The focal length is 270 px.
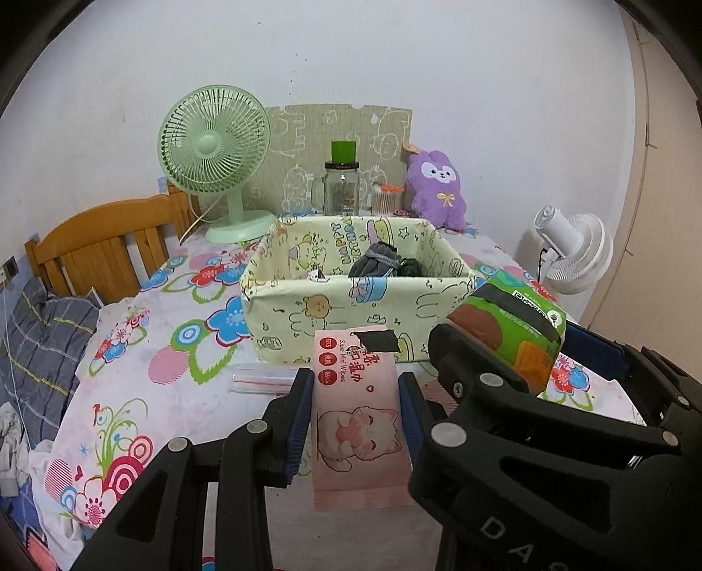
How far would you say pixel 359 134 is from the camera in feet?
1.866

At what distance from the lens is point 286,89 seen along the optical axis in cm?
47.3

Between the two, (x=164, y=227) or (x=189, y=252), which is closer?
(x=189, y=252)

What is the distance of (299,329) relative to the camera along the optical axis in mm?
220

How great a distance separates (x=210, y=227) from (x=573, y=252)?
3.226 ft

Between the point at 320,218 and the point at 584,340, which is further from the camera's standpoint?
the point at 320,218

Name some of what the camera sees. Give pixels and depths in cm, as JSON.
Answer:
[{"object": "pink wipes pack", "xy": [358, 422], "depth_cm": 10.1}, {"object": "dark bundles", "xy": [377, 262], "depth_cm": 28.4}]

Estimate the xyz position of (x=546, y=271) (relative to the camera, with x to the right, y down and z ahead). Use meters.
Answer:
(0.602, -0.113, 0.684)

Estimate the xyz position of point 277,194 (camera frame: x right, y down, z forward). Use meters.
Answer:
(-0.195, -0.289, 0.634)

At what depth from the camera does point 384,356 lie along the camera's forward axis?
0.403 feet

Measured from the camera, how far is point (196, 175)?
37.8 cm

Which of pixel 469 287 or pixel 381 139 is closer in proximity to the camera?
pixel 469 287

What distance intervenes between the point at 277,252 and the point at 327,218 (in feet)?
0.250

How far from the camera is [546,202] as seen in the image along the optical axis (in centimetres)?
71.6

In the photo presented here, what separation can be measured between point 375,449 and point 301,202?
2.182 ft

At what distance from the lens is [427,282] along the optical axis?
0.668 feet

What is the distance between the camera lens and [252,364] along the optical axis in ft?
0.772

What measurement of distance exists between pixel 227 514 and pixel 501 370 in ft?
0.271
